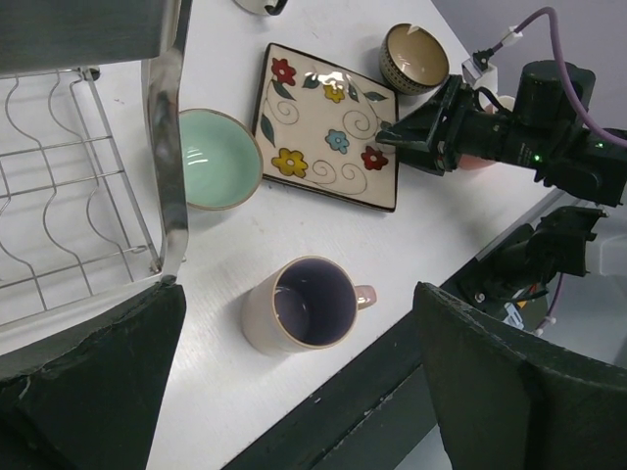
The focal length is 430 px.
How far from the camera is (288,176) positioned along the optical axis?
21.07 inches

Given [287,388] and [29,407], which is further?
[287,388]

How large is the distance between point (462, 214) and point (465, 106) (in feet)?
0.603

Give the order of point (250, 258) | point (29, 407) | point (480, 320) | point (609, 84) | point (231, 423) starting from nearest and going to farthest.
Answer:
point (29, 407), point (480, 320), point (231, 423), point (250, 258), point (609, 84)

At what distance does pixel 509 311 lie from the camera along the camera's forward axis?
2.087 ft

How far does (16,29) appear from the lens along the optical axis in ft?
0.367

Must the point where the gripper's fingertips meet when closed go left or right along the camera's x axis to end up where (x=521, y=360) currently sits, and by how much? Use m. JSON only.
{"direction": "right", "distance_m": 0.045}

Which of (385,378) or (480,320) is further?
(385,378)

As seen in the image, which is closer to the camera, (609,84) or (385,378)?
(385,378)

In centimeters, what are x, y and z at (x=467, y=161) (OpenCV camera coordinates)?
(23.8, -11.4, 66.5)

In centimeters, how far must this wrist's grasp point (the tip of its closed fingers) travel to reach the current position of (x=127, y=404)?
6.5

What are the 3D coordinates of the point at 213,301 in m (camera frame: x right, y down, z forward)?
(-0.112, 0.073, 0.468)

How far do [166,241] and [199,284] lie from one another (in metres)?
0.144

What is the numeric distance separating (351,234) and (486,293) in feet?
0.741

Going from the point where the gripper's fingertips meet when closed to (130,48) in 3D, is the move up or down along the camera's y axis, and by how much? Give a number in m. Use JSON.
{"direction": "up", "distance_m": 0.082}

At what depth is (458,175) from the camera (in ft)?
2.240

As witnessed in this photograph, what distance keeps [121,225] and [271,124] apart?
0.227 metres

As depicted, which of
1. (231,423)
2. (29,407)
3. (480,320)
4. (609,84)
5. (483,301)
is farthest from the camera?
(609,84)

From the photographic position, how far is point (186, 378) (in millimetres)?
433

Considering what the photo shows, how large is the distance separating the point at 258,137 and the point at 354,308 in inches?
10.09

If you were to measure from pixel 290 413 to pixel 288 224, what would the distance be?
0.221 m

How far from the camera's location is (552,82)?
1.469 ft

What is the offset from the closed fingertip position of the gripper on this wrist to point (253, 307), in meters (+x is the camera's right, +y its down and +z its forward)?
(-0.055, 0.054, 0.278)

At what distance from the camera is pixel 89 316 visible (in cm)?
41.4

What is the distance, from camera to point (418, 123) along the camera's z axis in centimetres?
55.6

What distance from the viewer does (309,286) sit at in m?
0.461

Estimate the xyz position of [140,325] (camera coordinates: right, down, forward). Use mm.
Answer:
(-46, 24, 110)
